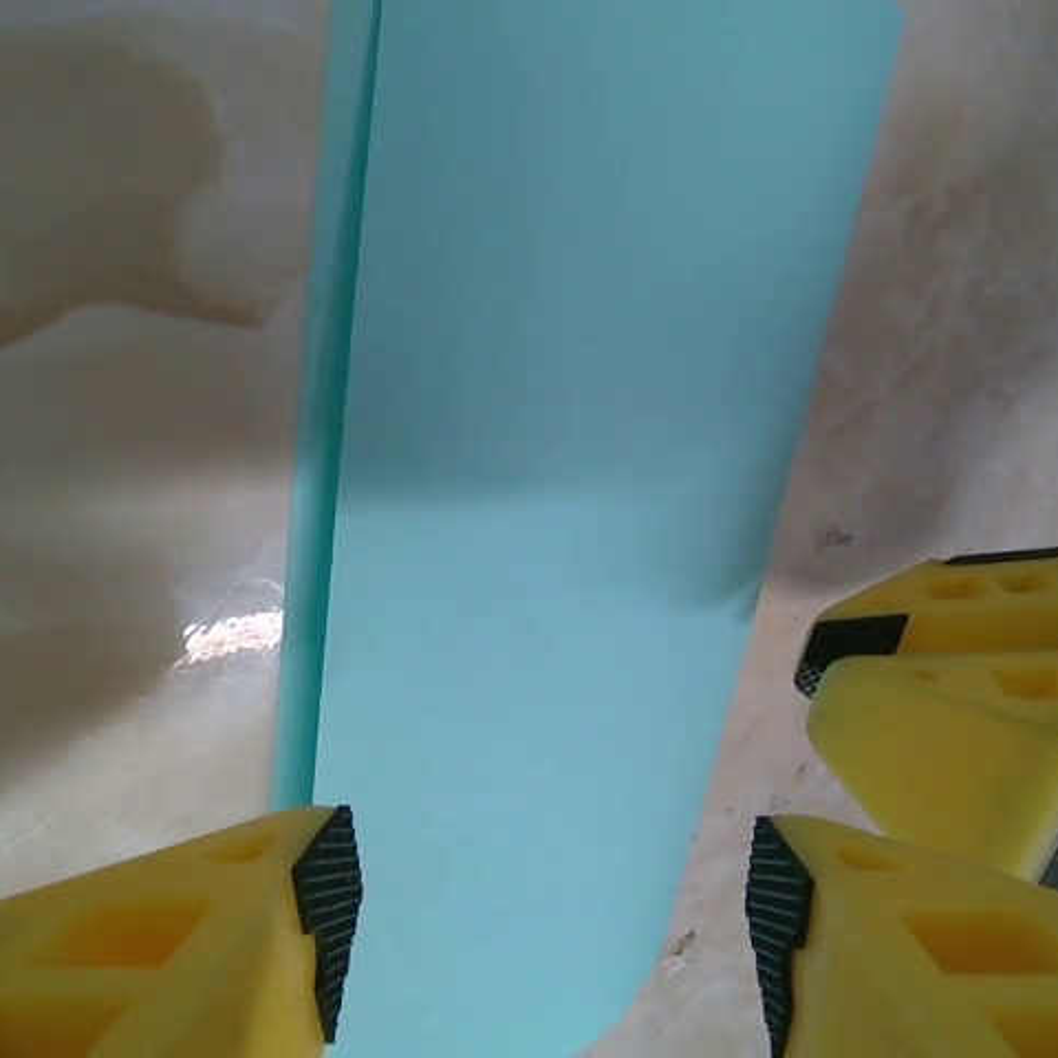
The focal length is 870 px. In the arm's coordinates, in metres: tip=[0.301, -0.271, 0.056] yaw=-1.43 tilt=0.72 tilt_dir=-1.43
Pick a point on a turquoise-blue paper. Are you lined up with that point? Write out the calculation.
Turquoise-blue paper: at (589, 199)
Spot straight below the gripper: (359, 680)
Error right in the picture ≈ 0.040 m
Error up in the picture ≈ 0.062 m
Picture right, in the arm's axes = (cos(yaw), sin(yaw)) = (cos(-1.43), sin(-1.43)) = (0.140, -0.990)
Picture up, in the arm's axes = (-sin(yaw), cos(yaw)) = (0.990, 0.140)
Move = error right × picture right + error up × picture up = 0.040 × (0.140, -0.990) + 0.062 × (0.990, 0.140) = (0.067, -0.031) m
Goal = tip + move = (0.301, -0.271) + (0.067, -0.031) = (0.368, -0.302) m
Distance to move = √(0.067² + (-0.031)²) = 0.074 m
Lined up (within 0.02 m)? 0.074 ≥ 0.02, so no
